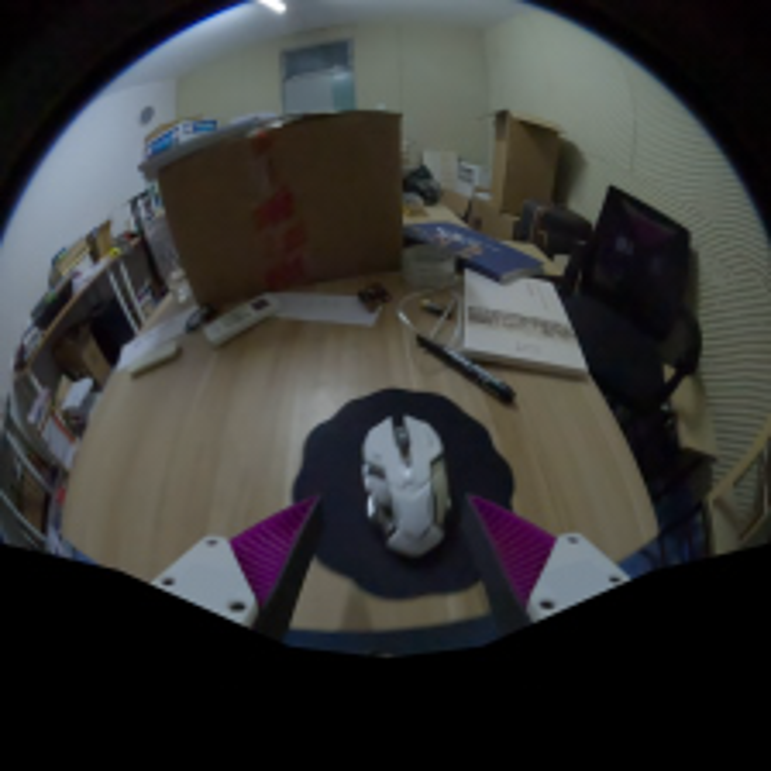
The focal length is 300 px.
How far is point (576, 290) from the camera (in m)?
1.07
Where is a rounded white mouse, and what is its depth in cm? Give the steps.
Location: (404, 476)
Endpoints: (368, 492), (447, 481)
Span in the image = √((447 - 368)² + (492 - 481)²) = 80 px
Physical span ≈ 6.1 cm
Depth = focal length · physical span / span in the image = 300 · 6.1 / 80 = 22.9 cm
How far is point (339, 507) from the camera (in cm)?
24.6
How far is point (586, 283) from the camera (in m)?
1.03
